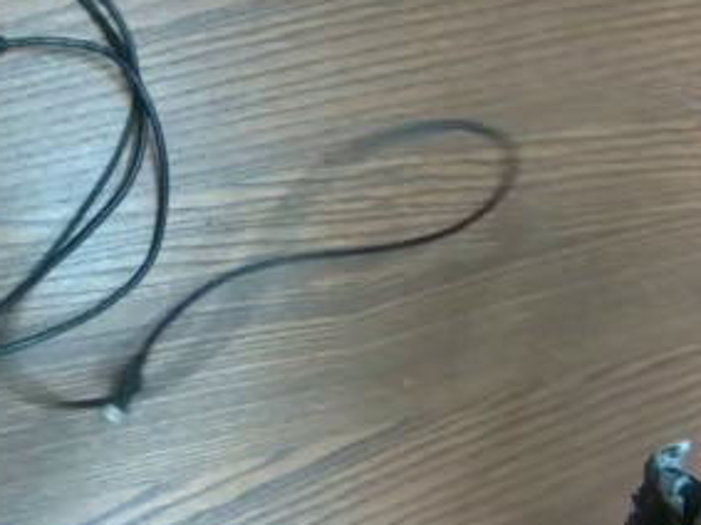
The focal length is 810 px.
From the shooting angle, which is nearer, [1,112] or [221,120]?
[1,112]

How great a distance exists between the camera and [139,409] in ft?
1.478

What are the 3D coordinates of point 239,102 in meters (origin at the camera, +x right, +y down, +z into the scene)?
(-0.067, -0.096, 0.475)

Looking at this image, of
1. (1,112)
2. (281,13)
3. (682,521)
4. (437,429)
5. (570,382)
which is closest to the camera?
(682,521)

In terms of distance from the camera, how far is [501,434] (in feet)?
1.803

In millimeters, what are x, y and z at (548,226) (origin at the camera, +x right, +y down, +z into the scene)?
(132, -25, 566)

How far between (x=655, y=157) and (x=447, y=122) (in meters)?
0.170

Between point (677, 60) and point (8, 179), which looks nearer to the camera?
point (8, 179)

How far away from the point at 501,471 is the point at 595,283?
0.474 feet

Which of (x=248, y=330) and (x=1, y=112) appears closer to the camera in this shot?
(x=1, y=112)

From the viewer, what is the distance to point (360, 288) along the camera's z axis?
50.7 centimetres

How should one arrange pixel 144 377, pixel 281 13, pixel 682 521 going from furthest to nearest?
pixel 281 13 > pixel 144 377 > pixel 682 521

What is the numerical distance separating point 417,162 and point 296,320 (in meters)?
0.130

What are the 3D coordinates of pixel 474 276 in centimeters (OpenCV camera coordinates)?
(7.9, 0.8, 54.1)

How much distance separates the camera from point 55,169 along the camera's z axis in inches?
16.95

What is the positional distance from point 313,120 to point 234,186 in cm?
6.6

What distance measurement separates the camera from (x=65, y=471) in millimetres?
433

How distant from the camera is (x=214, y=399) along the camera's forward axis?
46.9 cm

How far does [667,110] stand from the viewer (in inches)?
24.00

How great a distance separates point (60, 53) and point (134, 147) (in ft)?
0.220

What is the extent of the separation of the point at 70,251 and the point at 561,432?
1.134ft

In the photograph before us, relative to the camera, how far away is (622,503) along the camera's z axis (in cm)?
59.0

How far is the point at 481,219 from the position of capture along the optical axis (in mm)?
544
